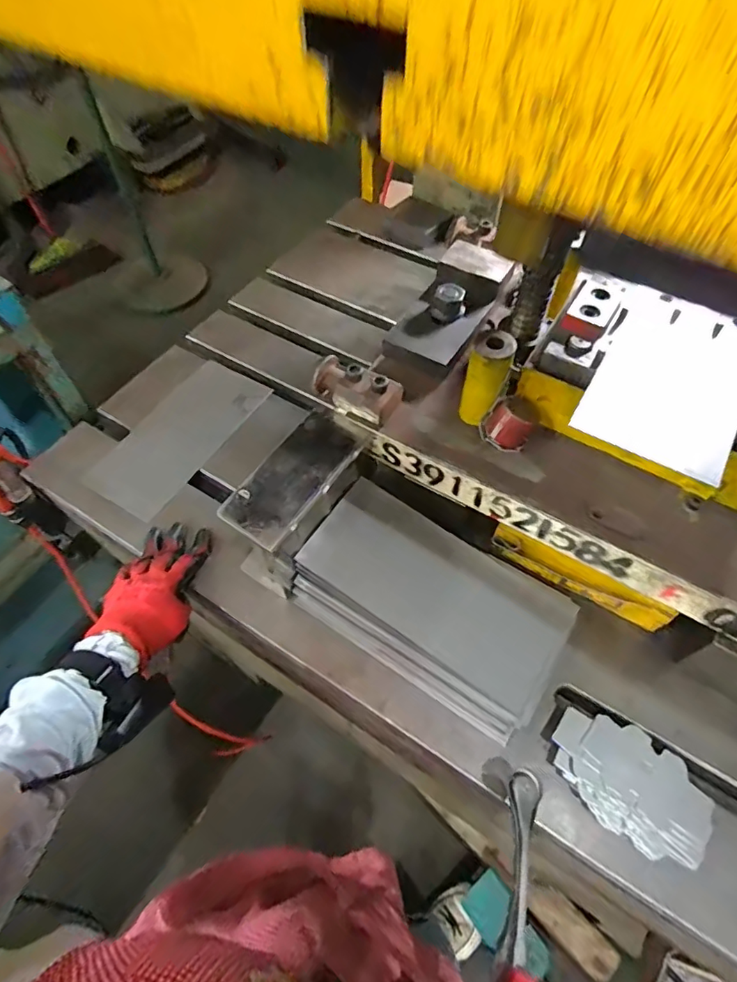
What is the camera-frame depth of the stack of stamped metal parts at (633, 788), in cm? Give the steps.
Edges: (554, 729), (710, 839)
True span across the view ~ 17.0 cm
Apparent span = sqrt((710 - 554)**2 + (839 - 729)**2) = 191 px
Focal length ~ 530 px
Depth = focal length * true span / apparent span = 530 * 17.0 / 191 = 47.2 cm
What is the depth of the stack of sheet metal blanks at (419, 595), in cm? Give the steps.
Edges: (313, 532), (546, 688)
True span across the view ~ 28.2 cm
Apparent span = sqrt((546 - 313)**2 + (688 - 532)**2) = 280 px
Depth = focal length * true span / apparent span = 530 * 28.2 / 280 = 53.4 cm
